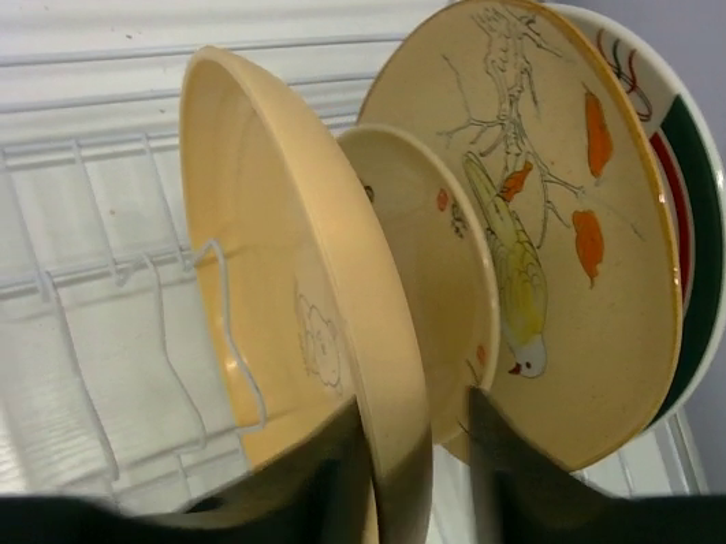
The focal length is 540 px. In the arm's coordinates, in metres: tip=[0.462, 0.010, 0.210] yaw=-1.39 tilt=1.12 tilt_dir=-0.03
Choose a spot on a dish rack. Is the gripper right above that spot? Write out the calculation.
Dish rack: pixel (116, 410)
Where the gripper would land: (310, 423)
Gap right in the picture ~ -0.099 m
Gap up in the picture ~ 0.006 m
Picture right, in the arm's axes = (cos(yaw), sin(yaw)) = (cos(-1.39), sin(-1.39)) = (0.180, -0.984)
Picture up, in the arm's axes = (-sin(yaw), cos(yaw)) = (0.984, 0.180)
Move = gap right * picture right + gap up * picture up = -0.099 * (0.180, -0.984) + 0.006 * (0.984, 0.180) = (-0.012, 0.098) m
New position = tip + move = (0.462, 0.010) + (-0.012, 0.098) = (0.450, 0.108) m
Length of the move = sqrt((-0.012)**2 + 0.098**2) = 0.099 m
Lined up (within 0.02 m)? 0.099 >= 0.02, so no
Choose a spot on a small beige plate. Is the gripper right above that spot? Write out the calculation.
Small beige plate: pixel (435, 238)
Where the gripper would land: (310, 423)
Gap right in the picture ~ 0.033 m
Gap up in the picture ~ 0.076 m
Picture right, in the arm's axes = (cos(yaw), sin(yaw)) = (cos(-1.39), sin(-1.39)) = (0.180, -0.984)
Picture up, in the arm's axes = (-sin(yaw), cos(yaw)) = (0.984, 0.180)
Move = gap right * picture right + gap up * picture up = 0.033 * (0.180, -0.984) + 0.076 * (0.984, 0.180) = (0.081, -0.019) m
New position = tip + move = (0.462, 0.010) + (0.081, -0.019) = (0.543, -0.009) m
Length of the move = sqrt(0.081**2 + (-0.019)**2) = 0.083 m
Lined up (within 0.02 m)? 0.083 >= 0.02, so no
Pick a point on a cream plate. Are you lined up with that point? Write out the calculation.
Cream plate: pixel (275, 192)
Where the gripper would land: (310, 423)
Gap right in the picture ~ -0.037 m
Gap up in the picture ~ 0.083 m
Picture right, in the arm's axes = (cos(yaw), sin(yaw)) = (cos(-1.39), sin(-1.39)) = (0.180, -0.984)
Picture up, in the arm's axes = (-sin(yaw), cos(yaw)) = (0.984, 0.180)
Move = gap right * picture right + gap up * picture up = -0.037 * (0.180, -0.984) + 0.083 * (0.984, 0.180) = (0.075, 0.051) m
New position = tip + move = (0.462, 0.010) + (0.075, 0.051) = (0.537, 0.061) m
Length of the move = sqrt(0.075**2 + 0.051**2) = 0.091 m
Lined up (within 0.02 m)? 0.091 >= 0.02, so no
